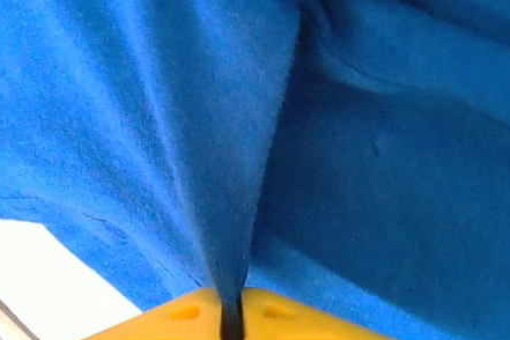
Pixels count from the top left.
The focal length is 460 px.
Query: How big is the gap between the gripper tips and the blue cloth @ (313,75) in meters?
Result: 0.051 m
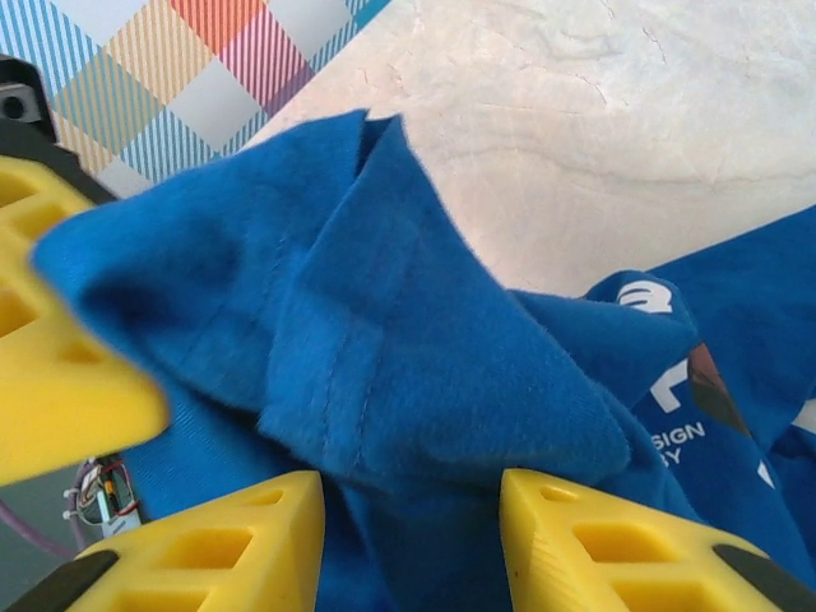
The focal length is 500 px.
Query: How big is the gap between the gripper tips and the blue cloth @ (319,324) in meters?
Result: 0.038 m
